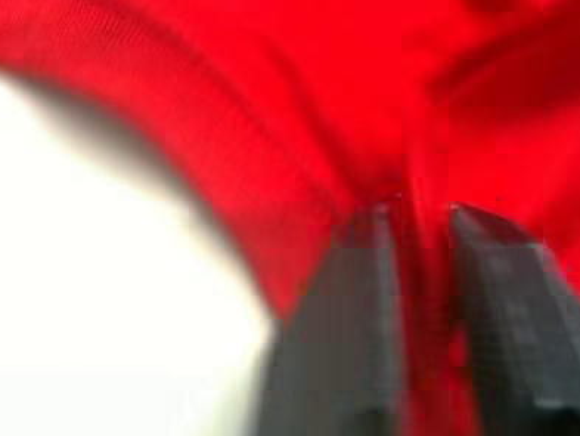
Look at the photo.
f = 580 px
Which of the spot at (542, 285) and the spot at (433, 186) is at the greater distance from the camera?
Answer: In terms of distance to the camera, between the spot at (542, 285) and the spot at (433, 186) the larger belongs to the spot at (433, 186).
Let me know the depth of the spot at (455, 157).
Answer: The camera is separated from the spot at (455, 157) by 10.2 centimeters.
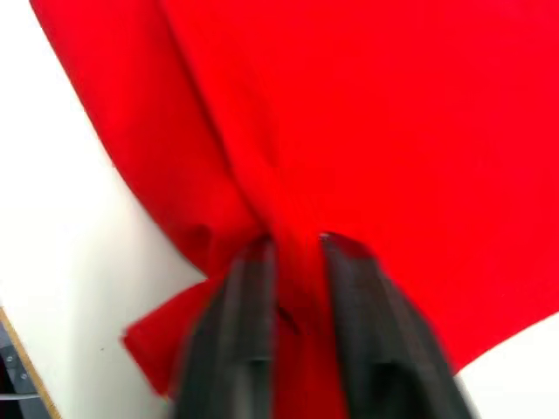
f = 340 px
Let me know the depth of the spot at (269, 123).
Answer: The camera is separated from the spot at (269, 123) by 10.8 centimeters.
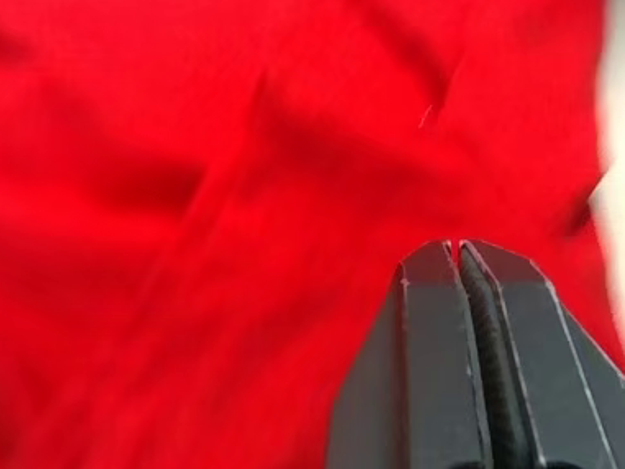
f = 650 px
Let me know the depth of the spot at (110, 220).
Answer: The camera is separated from the spot at (110, 220) by 15.0 centimeters.
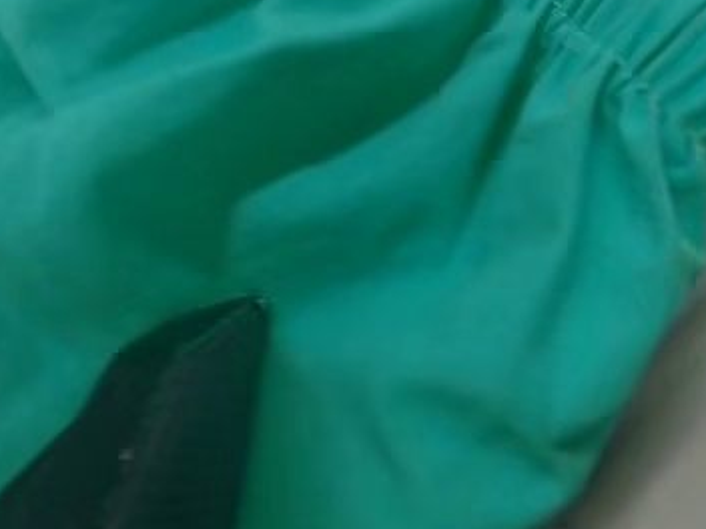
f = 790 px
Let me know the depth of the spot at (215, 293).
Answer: The camera is separated from the spot at (215, 293) by 9.7 centimeters.
